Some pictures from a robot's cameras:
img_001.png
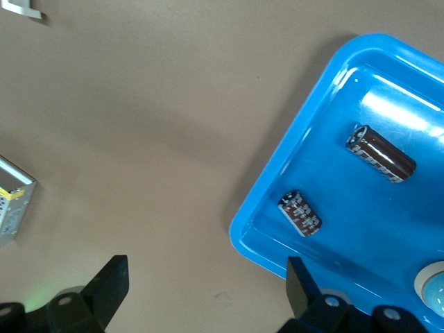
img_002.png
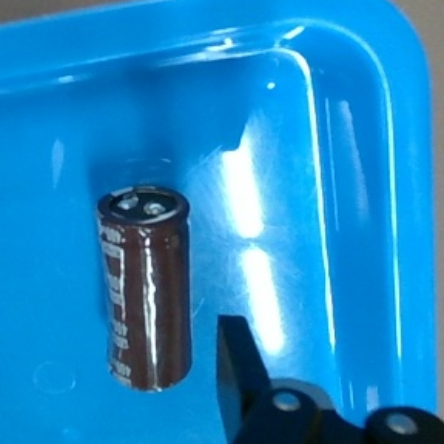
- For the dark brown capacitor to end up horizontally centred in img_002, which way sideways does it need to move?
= right
